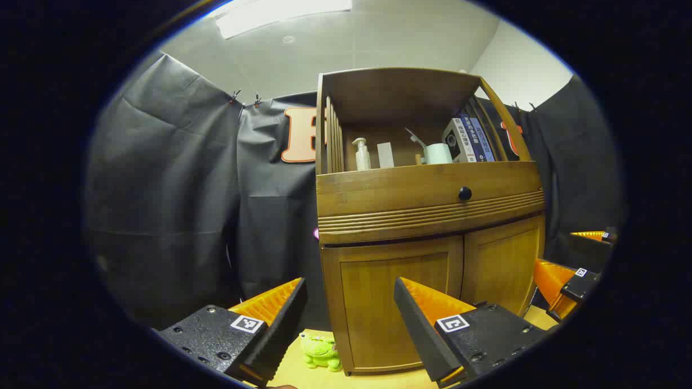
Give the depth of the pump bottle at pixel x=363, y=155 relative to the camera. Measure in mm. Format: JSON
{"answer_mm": 580}
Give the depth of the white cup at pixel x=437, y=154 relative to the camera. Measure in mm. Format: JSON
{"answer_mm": 463}
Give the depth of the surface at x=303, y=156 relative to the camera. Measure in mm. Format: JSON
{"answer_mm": 729}
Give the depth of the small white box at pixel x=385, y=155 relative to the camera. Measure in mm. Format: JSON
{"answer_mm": 620}
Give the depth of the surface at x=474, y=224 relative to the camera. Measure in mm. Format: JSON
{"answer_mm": 278}
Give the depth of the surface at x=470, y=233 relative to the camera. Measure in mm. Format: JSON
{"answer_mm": 283}
